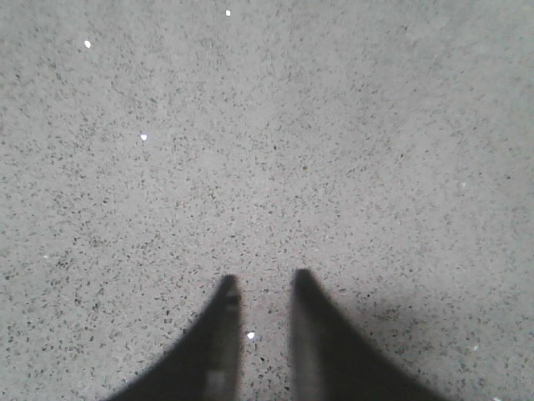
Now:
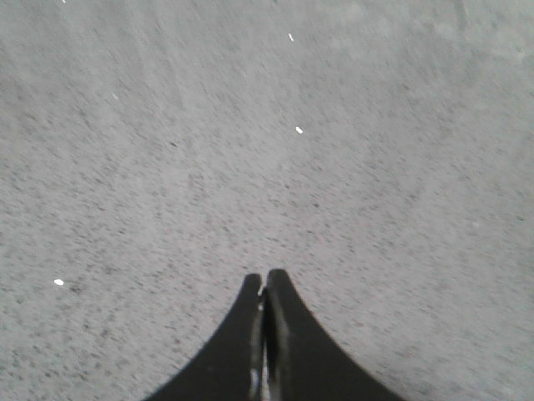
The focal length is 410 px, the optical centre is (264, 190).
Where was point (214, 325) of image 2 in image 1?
[203, 295]
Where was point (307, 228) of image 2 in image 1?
[295, 193]
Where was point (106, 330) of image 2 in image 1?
[97, 304]
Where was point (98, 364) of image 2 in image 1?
[92, 337]
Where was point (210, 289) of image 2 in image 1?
[198, 260]
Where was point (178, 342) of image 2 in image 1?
[168, 313]
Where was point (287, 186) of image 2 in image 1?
[275, 147]
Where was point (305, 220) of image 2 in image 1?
[293, 184]
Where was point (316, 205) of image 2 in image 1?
[304, 168]
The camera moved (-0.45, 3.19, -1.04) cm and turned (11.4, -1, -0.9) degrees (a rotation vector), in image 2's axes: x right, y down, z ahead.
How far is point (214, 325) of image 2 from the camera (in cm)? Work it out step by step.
Same point in image 1: (203, 295)
Lens distortion: small
With the camera's turn undone = (203, 295) rotated by (-11.4, 1, 0.9) degrees = (204, 386)
Disparity in y = 386 - 325 = 61 px
Pixels from centre = 386 - 190 = 196 px
Depth = (focal length × move down - pixels from centre × move ahead) / disparity = (410 × 3.19 - 196 × (-1.04)) / 61 = (1307.9 - (-203.84)) / 61 = 1511.74 / 61 = 24.8 cm
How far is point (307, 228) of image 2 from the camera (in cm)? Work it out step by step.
Same point in image 1: (295, 193)
Lens distortion: small
With the camera's turn undone = (295, 193) rotated by (-11.4, 1, 0.9) degrees = (302, 276)
Disparity in y = 276 - 228 = 48 px
Pixels from centre = 276 - 190 = 86 px
Depth = (focal length × move down - pixels from centre × move ahead) / disparity = (410 × 3.19 - 86 × (-1.04)) / 48 = (1307.9 - (-89.44)) / 48 = 1397.34 / 48 = 29.1 cm
